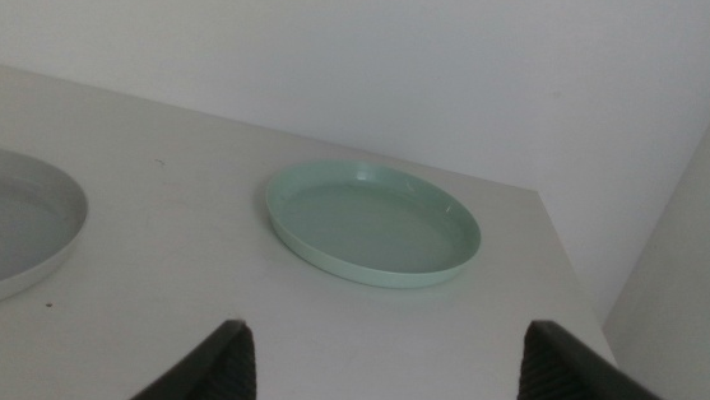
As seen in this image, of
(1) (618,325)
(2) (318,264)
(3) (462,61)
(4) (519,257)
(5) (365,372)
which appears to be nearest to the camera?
(5) (365,372)

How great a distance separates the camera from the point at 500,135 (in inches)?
25.32

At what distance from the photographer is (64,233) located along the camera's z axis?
400 mm

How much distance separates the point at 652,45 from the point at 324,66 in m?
0.335

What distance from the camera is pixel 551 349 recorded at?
102mm

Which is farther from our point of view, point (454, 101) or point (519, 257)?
point (454, 101)

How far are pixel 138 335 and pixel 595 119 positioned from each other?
0.514 metres

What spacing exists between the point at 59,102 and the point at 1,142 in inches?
4.31

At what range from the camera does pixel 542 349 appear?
0.348 ft

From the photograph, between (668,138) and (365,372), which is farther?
(668,138)

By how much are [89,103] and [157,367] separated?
392 mm

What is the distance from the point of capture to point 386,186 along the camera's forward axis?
1.888 feet

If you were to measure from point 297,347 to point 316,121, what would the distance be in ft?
1.139

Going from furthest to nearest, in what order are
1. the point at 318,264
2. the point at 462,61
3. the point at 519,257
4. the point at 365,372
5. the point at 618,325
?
the point at 618,325 > the point at 462,61 > the point at 519,257 > the point at 318,264 > the point at 365,372

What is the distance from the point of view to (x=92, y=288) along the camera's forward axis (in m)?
0.358

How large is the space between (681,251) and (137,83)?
62.8 cm

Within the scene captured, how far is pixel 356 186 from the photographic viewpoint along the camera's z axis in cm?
56.8

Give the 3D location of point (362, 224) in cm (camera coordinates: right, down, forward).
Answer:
(0.7, 2.2, 50.3)

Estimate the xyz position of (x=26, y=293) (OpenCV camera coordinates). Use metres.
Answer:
(-0.195, 0.056, 0.343)

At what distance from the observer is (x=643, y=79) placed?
60.6 cm

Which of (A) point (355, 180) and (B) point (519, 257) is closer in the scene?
(B) point (519, 257)

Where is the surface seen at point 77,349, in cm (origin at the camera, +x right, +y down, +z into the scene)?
(-15.1, 8.1, 31.2)

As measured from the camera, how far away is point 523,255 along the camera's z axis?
520 mm
